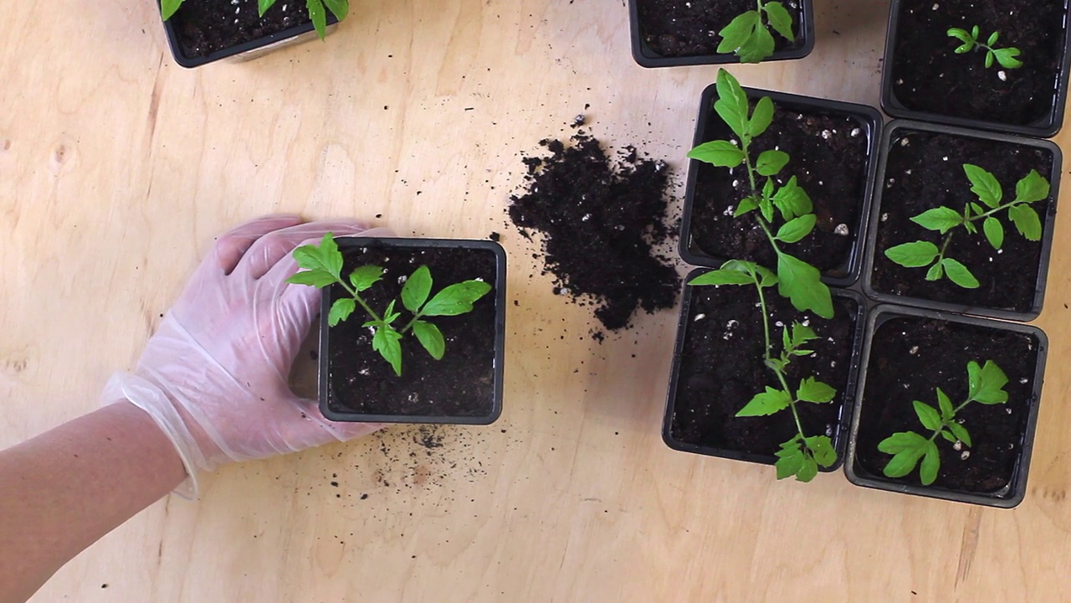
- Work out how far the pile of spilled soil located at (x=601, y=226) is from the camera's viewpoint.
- Close to 55.4cm.
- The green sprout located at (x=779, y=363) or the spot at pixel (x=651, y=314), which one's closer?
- the green sprout located at (x=779, y=363)
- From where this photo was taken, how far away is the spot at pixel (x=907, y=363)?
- Its depth is about 51.4cm.
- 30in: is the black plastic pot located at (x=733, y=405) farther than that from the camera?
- No
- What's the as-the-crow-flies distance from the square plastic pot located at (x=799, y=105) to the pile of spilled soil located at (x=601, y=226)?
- Just about 11.4cm.
